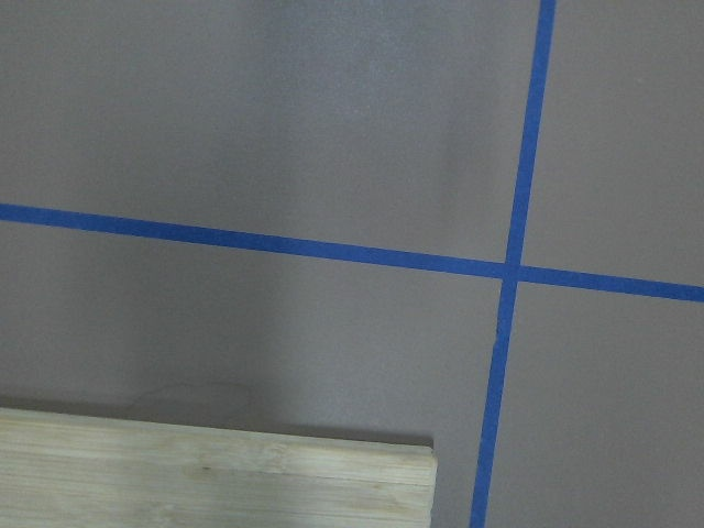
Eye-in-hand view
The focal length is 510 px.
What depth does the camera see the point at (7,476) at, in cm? 29.3 cm.
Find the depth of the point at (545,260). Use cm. 32.2 cm.
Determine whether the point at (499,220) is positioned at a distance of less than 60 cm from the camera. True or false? True.
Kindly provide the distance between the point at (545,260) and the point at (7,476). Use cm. 34.7 cm.
